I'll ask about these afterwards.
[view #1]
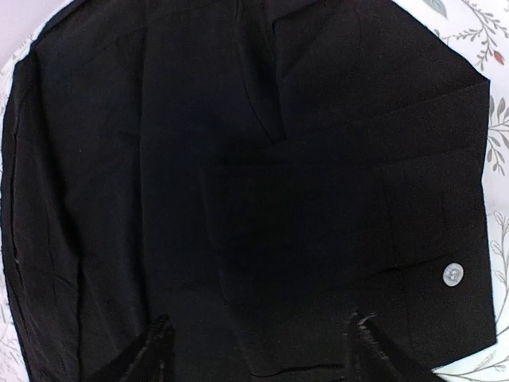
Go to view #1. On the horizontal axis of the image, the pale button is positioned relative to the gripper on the right.
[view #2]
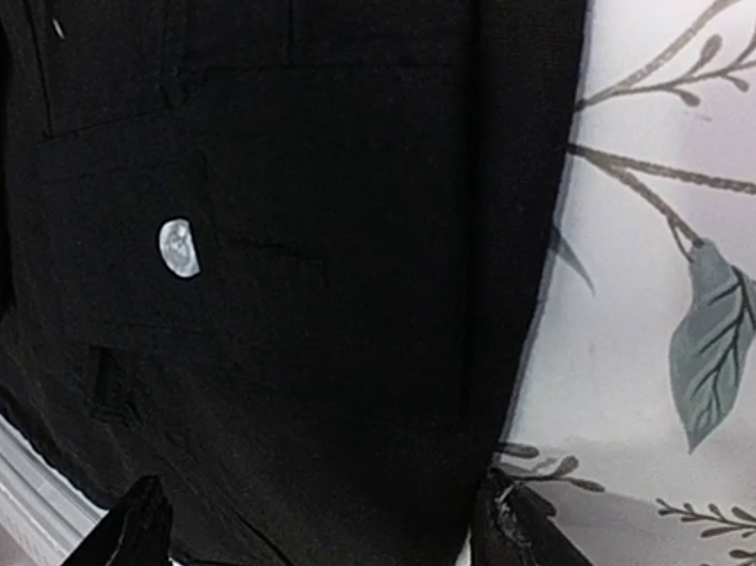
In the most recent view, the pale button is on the left.
